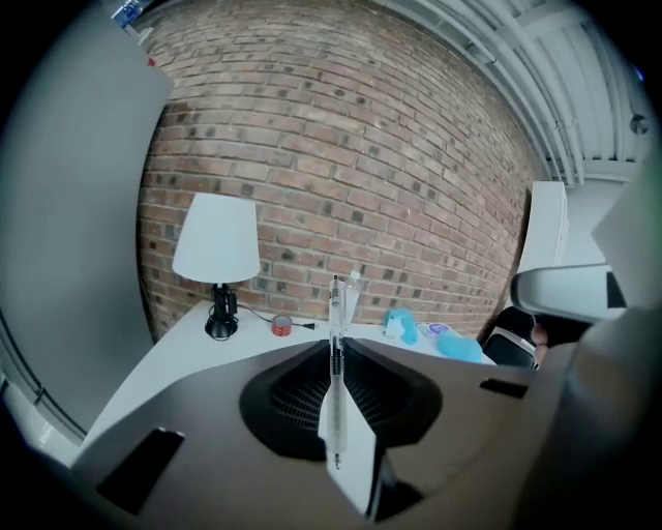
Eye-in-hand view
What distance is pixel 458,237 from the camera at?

It's 0.613 m away.

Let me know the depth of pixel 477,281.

Roughly 0.724 m from the viewpoint.

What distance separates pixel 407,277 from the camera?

0.608 m, roughly.

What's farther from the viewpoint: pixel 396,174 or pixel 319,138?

It would be pixel 396,174.

